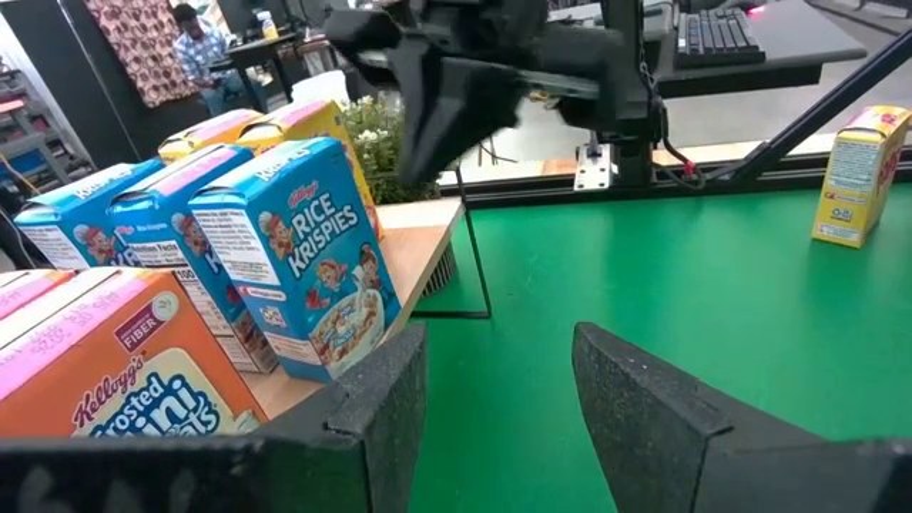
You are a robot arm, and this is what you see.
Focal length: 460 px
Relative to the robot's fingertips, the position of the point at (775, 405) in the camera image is lower.
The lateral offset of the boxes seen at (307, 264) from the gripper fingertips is 0.09 m to the left.
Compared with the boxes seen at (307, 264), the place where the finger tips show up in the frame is lower.
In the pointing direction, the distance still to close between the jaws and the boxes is 0.12 m.
